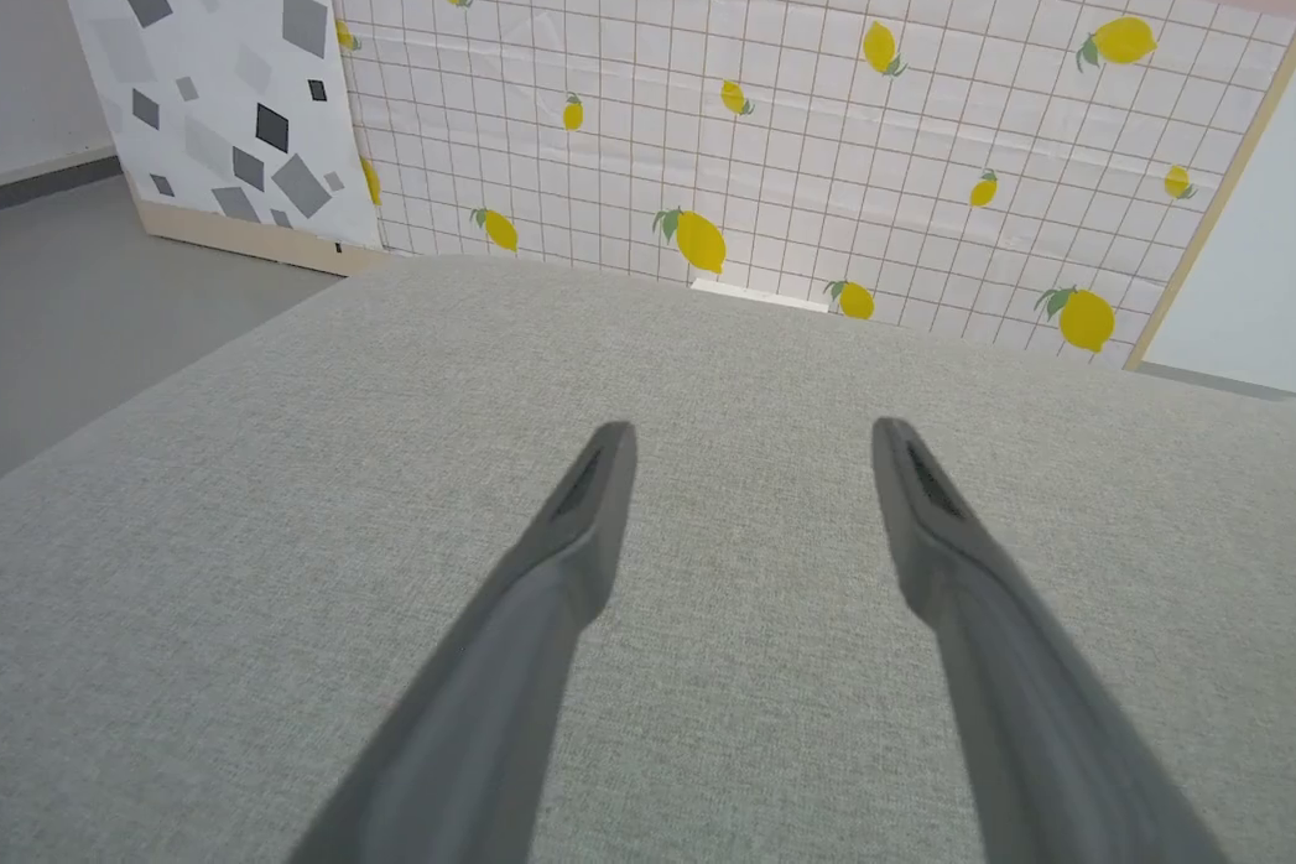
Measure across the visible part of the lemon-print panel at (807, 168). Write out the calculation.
Actual size ≈ 123.8 cm
Edge pixels: (374, 168), (1239, 168)
Size in pixels = 1239 - 374 = 865 px
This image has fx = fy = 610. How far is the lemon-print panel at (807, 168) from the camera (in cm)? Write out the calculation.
Depth = focal length * actual size / size in pixels = 610 * 123.8 / 865 = 87.3 cm
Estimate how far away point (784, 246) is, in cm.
90.8
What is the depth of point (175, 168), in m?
1.05
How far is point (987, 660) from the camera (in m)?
0.07
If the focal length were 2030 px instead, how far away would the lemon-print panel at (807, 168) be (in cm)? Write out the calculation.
Depth = focal length * actual size / size in pixels = 2030 * 123.8 / 865 = 290.5 cm
